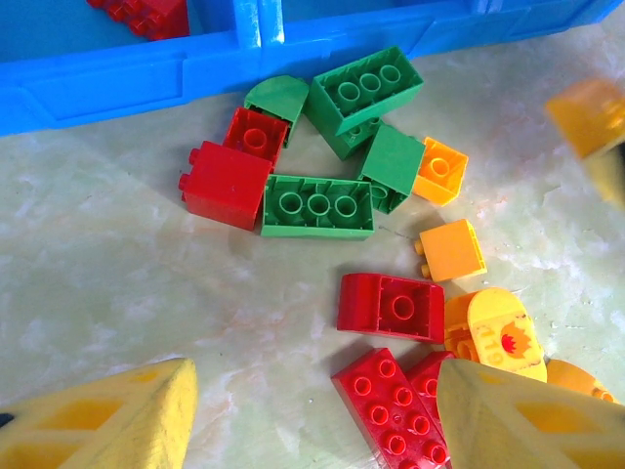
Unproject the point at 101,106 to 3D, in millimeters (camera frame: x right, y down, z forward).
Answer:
(-109, -66, 197)

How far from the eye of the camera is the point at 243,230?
0.226 meters

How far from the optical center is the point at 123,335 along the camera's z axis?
0.641ft

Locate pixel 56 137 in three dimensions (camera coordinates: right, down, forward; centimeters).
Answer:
(-14.7, -5.6, 21.8)

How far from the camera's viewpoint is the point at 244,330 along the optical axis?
0.209 metres

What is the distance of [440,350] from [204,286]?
142 mm

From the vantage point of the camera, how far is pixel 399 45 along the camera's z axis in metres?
0.247

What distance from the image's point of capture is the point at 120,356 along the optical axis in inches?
7.57

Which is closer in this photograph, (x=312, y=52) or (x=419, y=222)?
(x=312, y=52)

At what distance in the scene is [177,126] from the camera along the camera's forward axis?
23.6cm

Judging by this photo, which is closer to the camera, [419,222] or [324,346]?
[324,346]

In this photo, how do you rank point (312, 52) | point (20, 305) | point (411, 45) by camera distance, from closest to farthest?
point (20, 305)
point (312, 52)
point (411, 45)

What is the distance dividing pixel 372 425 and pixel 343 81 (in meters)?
0.193

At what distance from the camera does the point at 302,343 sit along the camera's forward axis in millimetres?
214

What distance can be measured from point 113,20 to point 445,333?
280 mm

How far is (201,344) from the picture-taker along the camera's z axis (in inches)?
7.96

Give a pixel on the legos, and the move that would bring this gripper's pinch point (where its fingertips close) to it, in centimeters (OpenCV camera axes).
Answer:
[317,205], offset (0.2, -4.6, 12.9)

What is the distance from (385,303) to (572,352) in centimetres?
14.1
